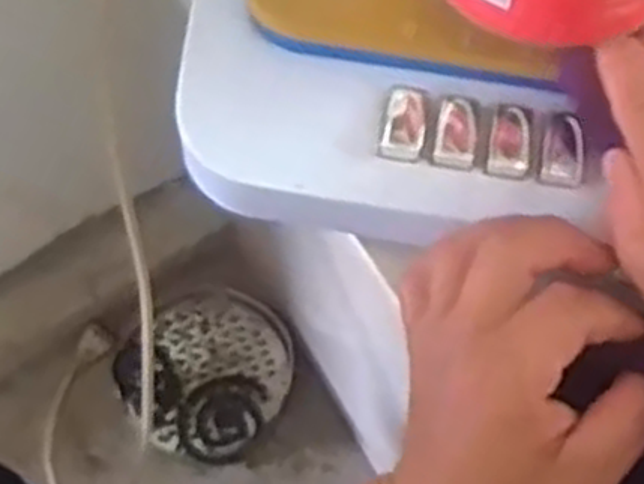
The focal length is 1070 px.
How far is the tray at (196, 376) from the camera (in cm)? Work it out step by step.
Opposite edges: (111, 373), (295, 373)
True size ≈ 15.3 cm
Apparent size = 295 − 111 = 184 px
Depth = focal length × true size / apparent size = 1070 × 15.3 / 184 = 89.0 cm
